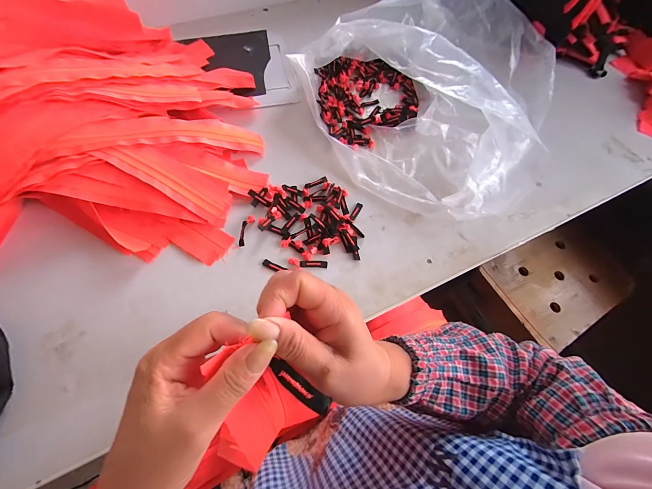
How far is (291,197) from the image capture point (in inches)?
20.92

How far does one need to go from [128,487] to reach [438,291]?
0.951 m

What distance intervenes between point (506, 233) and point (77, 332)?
2.389ft

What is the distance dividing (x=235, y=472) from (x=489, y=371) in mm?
360

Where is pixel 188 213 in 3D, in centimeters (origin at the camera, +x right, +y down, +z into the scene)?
(-23.9, -5.5, 48.5)

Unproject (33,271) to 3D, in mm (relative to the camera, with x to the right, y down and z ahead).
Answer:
(-477, 45, 457)

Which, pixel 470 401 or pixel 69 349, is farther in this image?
pixel 69 349

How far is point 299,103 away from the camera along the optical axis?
0.656 m

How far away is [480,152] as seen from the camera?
0.571 metres

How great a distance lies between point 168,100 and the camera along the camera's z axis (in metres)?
0.546

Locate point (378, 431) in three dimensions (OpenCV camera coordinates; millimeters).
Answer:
(56, 196, 293)

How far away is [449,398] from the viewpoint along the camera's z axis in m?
0.245

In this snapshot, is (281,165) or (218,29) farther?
(218,29)

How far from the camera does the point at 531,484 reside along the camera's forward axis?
184mm

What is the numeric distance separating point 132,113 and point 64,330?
38.1 centimetres

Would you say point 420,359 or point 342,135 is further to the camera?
point 342,135

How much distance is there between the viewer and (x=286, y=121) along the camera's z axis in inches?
24.83

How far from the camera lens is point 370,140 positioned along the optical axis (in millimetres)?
603

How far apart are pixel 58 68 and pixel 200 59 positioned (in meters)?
0.306

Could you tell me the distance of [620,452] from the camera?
7.29 inches

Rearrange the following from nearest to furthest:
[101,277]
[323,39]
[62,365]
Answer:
[62,365], [101,277], [323,39]

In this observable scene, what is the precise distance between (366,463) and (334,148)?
51.9cm

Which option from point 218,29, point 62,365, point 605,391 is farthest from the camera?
point 218,29
